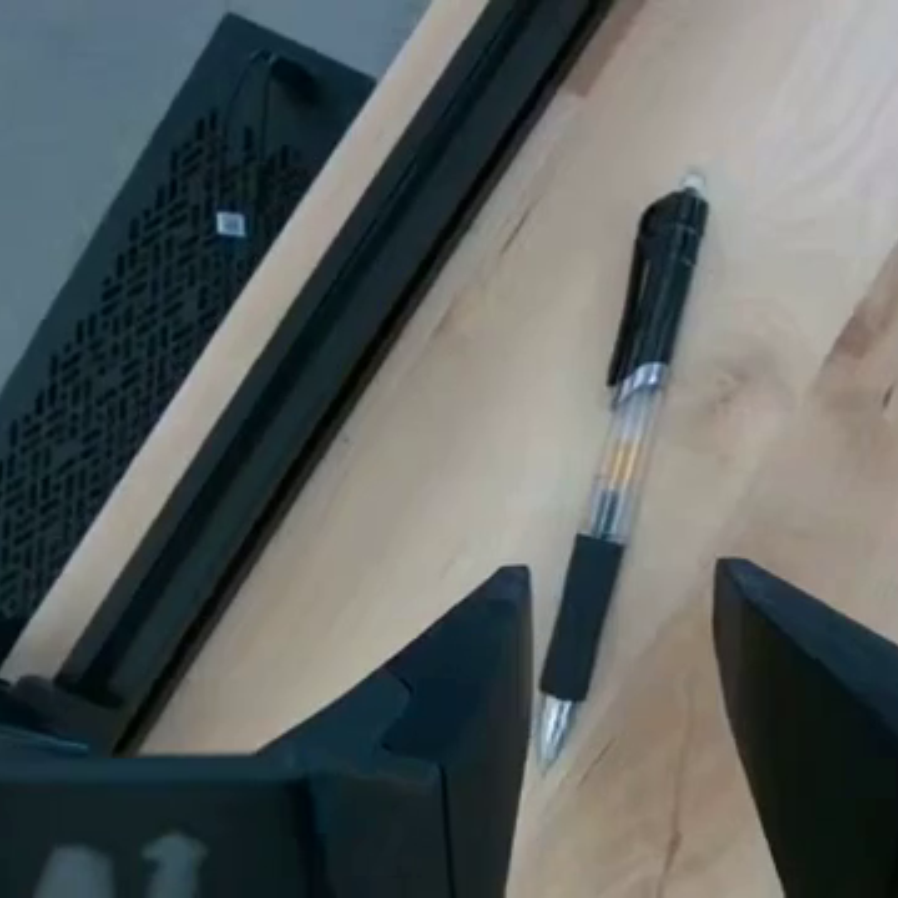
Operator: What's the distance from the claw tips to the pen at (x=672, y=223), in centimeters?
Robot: About 11 cm.
